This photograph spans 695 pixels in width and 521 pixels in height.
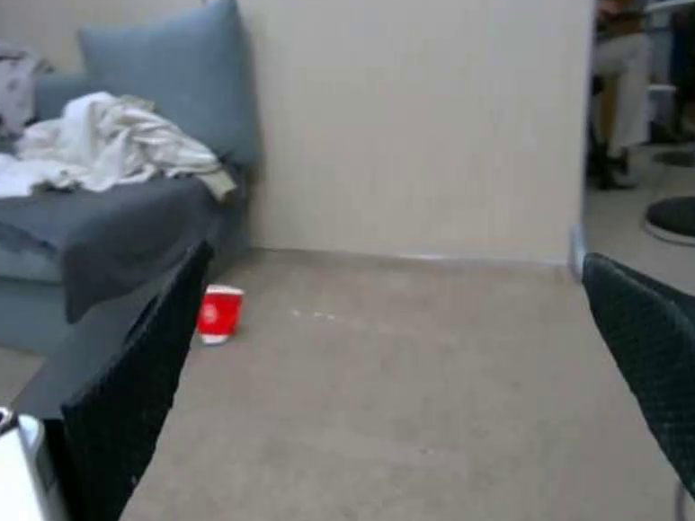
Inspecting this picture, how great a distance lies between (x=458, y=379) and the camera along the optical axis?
3.058 feet

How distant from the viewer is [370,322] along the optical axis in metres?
1.17

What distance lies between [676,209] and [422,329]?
1.21 meters

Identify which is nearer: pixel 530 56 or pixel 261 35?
pixel 530 56

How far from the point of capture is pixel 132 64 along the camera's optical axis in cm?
154.9

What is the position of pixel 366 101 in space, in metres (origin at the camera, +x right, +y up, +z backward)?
(0.062, 0.397, -1.475)

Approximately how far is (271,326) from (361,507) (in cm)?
59.4

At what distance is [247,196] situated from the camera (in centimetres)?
170.5

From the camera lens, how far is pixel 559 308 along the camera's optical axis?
115.6cm

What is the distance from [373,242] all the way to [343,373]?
2.112 feet

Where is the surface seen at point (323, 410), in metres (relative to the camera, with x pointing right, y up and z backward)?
(-0.049, -0.227, -0.882)

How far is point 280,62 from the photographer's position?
1.54 meters

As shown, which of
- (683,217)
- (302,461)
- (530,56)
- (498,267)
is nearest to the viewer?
(302,461)

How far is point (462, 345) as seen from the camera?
1043 millimetres

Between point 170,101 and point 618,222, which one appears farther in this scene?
point 618,222

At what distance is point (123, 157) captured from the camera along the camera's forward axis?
4.516ft

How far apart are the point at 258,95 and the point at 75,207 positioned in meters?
0.68

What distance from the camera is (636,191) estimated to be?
80.36 inches

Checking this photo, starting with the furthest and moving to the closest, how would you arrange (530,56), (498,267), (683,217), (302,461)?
(683,217), (498,267), (530,56), (302,461)

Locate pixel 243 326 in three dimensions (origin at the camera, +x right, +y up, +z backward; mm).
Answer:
(-286, -137, -1214)

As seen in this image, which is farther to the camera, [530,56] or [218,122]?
[218,122]

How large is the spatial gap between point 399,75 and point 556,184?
0.55m

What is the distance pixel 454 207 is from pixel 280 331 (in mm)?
660
